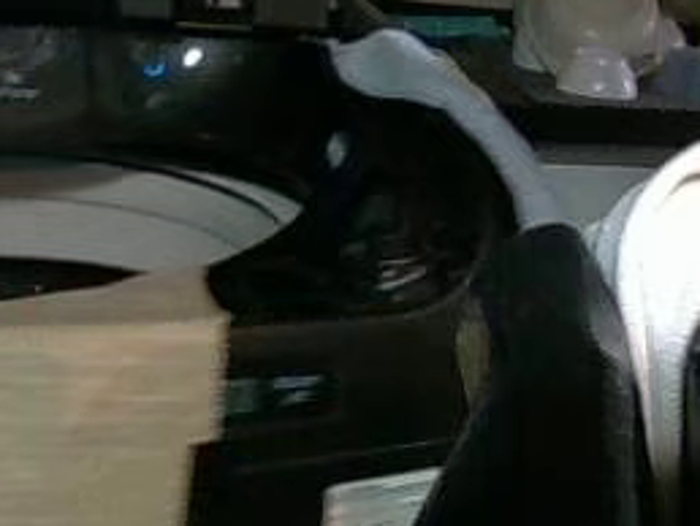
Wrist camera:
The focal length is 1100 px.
Does the point at (473, 432) fall at a range of less than 6.8 in from the camera?
Yes

Quick one: depth of the point at (329, 462) (inches)?
Approximately 15.1 in

I'd like to know the distance between the point at (161, 39) and the point at (329, 462). (Unit: inches)
Approximately 15.5 in

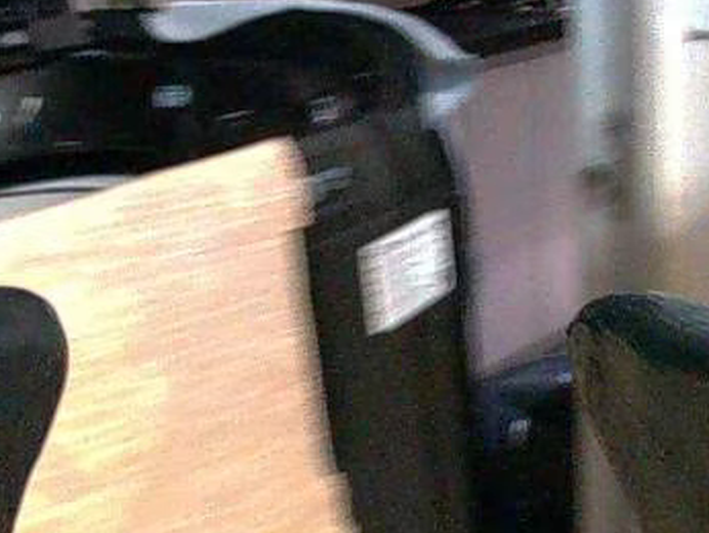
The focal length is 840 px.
Does the point at (138, 181) fall at a range of less than 5 in from the camera?
No

Quick one: depth of the point at (316, 238) (inches)?
Approximately 14.4 in

I'd like to know the distance between the point at (148, 242) and the point at (167, 62). (Unit: inches)
Approximately 11.1 in

